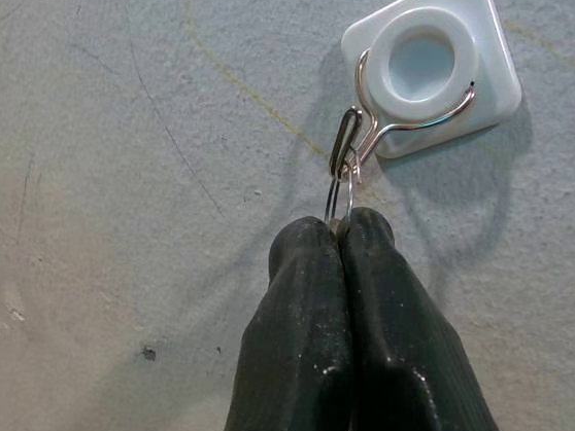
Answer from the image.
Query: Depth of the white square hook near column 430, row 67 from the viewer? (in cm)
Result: about 11.5 cm
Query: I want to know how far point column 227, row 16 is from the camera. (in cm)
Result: about 15.0 cm
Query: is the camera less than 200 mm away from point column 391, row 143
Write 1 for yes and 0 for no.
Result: 1
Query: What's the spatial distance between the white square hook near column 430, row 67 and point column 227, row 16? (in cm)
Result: about 7.7 cm
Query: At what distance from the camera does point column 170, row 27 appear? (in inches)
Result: about 6.4 in
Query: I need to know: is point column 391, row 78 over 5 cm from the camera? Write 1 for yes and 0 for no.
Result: 1
